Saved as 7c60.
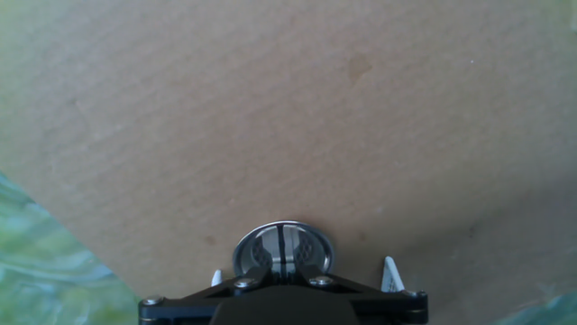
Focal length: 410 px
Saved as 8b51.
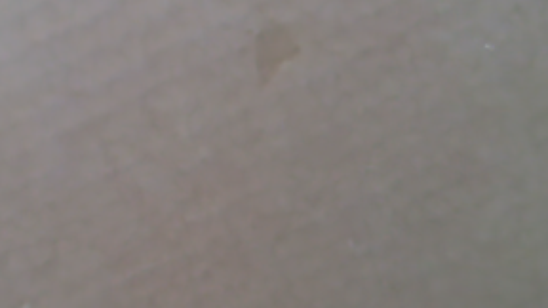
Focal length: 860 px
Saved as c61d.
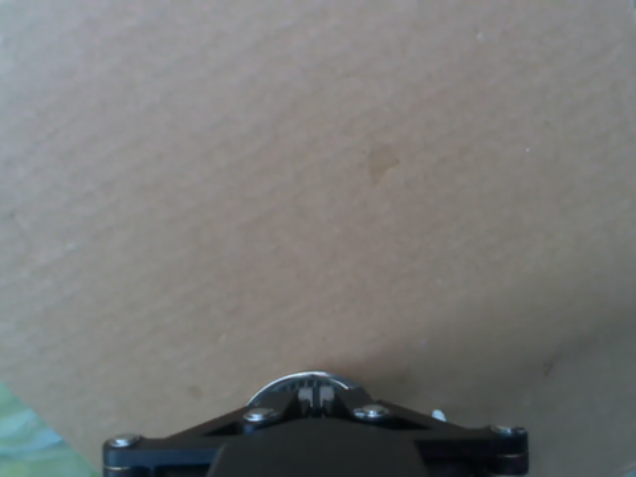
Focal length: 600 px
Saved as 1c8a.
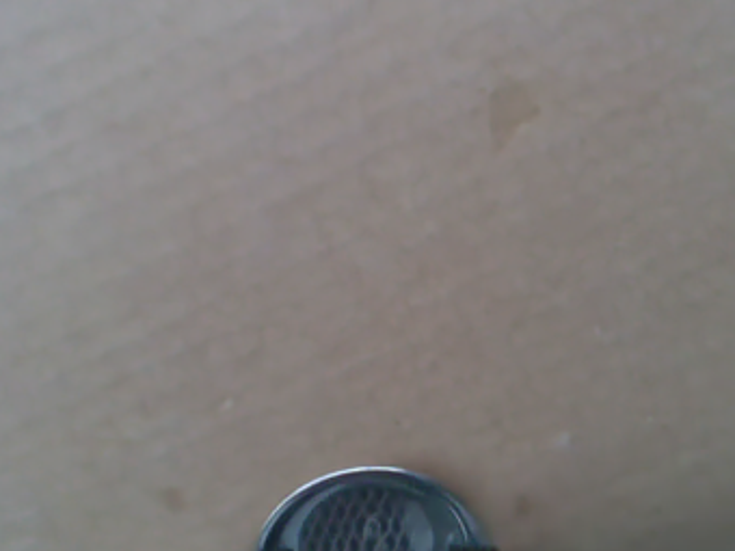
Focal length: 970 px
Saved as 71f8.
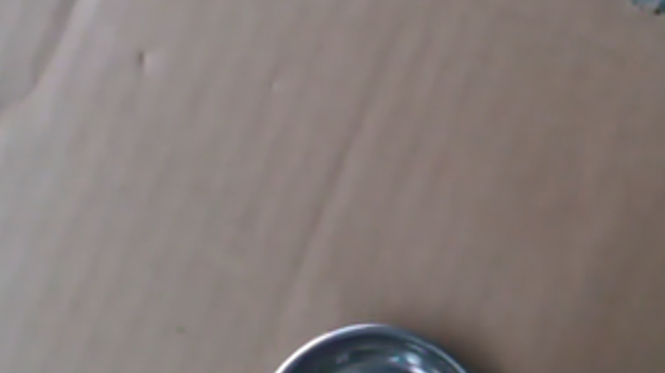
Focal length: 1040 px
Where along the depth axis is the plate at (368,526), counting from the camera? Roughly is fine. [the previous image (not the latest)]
24 centimeters.

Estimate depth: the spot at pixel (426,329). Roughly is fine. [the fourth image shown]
24 centimeters.

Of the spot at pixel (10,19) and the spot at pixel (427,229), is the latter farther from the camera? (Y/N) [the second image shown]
Y.

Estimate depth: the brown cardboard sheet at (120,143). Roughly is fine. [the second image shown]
23 centimeters.

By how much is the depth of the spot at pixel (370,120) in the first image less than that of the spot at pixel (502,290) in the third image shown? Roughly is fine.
5 centimeters.

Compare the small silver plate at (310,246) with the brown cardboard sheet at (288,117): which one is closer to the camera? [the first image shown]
The brown cardboard sheet.

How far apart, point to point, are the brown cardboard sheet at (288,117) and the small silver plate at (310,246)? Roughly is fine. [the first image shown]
8 centimeters.

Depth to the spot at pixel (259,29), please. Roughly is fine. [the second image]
22 centimeters.

